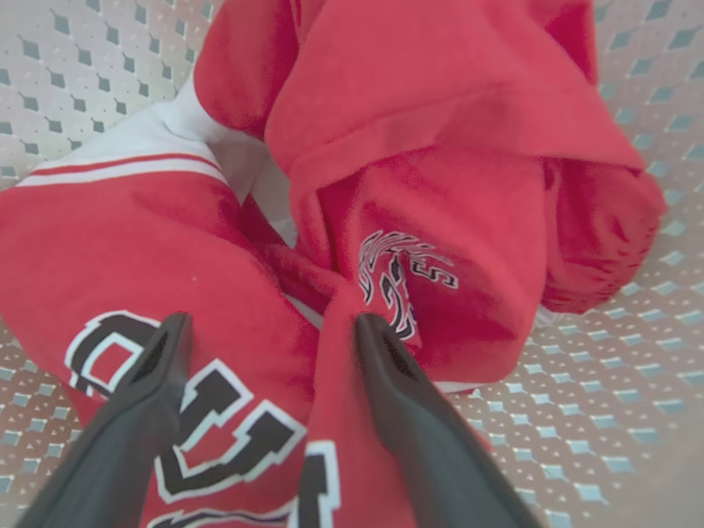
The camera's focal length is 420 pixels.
### Checking: how far is the spot at pixel 12,295 from my camera right now in inches? Leave out the unit.
4.9

### Checking: how far is the spot at pixel 436,3 from my camera right now in inches? Leave out the unit.
4.1

### Checking: how far is the spot at pixel 151,100 from my camera right now in inches? Leave out the unit.
7.2

### Checking: how far is the spot at pixel 643,62 from my camera right now in inches? Leave out the unit.
6.4

### Checking: how far is the spot at pixel 652,307 from my camera right now in inches? Leave out the unit.
6.7

### Checking: how far is the spot at pixel 14,53 from my camera right now in inches? Leave out the unit.
4.8

### Need depth of the spot at pixel 519,108 from the camera. I need it in inches. Leave out the unit.
4.3

### For the log: distance between the spot at pixel 652,307 and the spot at pixel 519,108 in inches? Leave out the unit.
4.3

